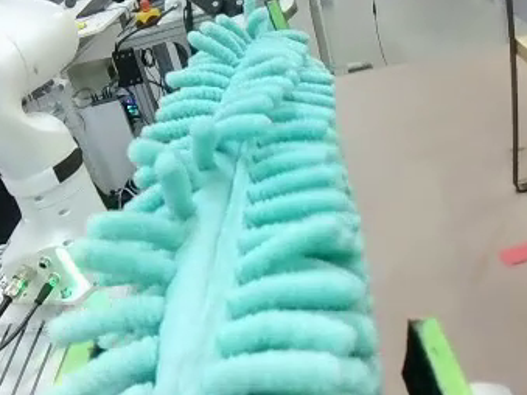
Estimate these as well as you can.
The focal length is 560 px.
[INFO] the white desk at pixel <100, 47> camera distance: 92.6 inches
